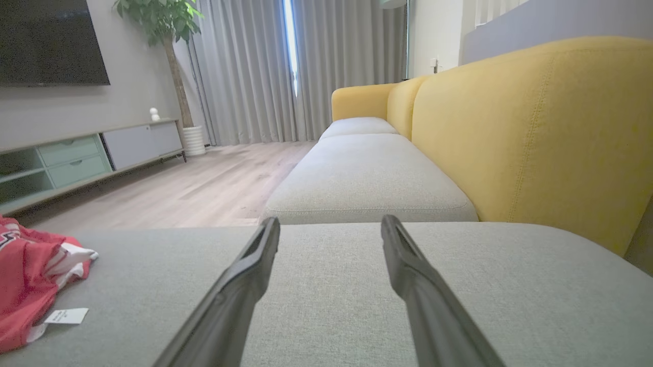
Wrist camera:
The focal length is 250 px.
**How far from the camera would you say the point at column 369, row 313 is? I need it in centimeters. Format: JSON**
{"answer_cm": 25.7}

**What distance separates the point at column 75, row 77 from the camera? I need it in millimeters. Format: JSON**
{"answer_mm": 1916}

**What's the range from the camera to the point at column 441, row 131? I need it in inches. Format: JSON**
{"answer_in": 37.0}

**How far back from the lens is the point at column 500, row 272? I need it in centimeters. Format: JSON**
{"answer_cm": 30.6}

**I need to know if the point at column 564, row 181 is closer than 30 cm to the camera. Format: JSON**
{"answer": false}

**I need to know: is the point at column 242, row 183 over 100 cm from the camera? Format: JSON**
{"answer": true}

